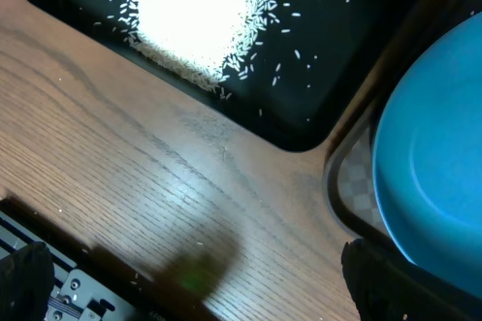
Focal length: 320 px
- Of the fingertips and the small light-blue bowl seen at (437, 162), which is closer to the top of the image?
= the small light-blue bowl seen at (437, 162)
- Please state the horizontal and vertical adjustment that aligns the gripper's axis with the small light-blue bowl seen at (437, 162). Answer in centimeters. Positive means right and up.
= (+18.6, -4.3)
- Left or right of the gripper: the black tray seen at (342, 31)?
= right
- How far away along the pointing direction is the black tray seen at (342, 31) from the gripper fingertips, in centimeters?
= 18.7
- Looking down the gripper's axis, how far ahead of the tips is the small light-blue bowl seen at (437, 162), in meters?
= 0.139
